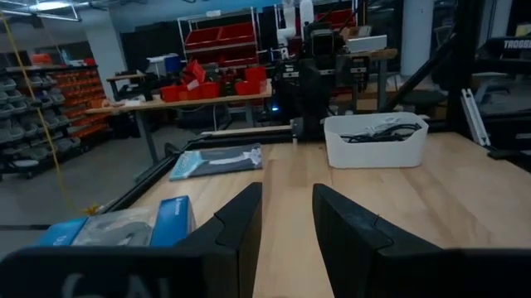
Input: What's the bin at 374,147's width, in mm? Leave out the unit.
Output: 191
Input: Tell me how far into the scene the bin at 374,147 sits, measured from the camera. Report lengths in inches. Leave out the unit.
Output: 20.8
